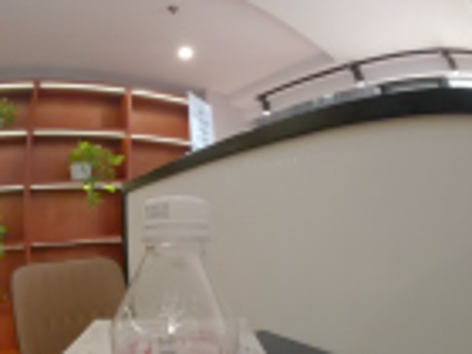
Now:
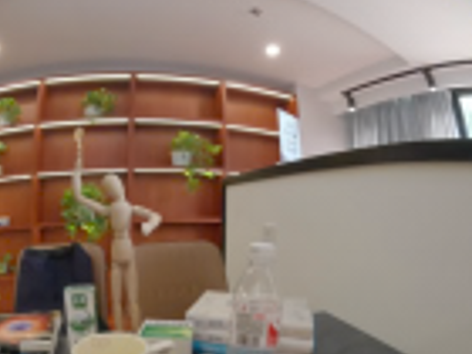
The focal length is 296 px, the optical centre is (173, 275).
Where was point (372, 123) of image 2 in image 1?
hidden
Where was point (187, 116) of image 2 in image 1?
[89, 126]
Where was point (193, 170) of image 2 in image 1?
[93, 184]
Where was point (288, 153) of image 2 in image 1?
[199, 143]
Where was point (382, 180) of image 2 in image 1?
[336, 148]
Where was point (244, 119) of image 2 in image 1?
[149, 129]
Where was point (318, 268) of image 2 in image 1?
[249, 274]
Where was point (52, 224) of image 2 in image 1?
out of view
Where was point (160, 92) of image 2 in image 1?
[62, 102]
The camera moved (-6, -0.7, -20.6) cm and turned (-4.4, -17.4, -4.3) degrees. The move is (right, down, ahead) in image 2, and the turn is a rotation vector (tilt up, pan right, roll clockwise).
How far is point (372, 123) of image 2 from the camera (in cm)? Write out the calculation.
In image 1: hidden, so can't triangulate
Depth ≈ 205.1 cm
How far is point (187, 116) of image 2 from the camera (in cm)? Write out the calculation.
In image 1: (89, 126)
Lens distortion: too large to triangulate
Depth ≈ 239.8 cm
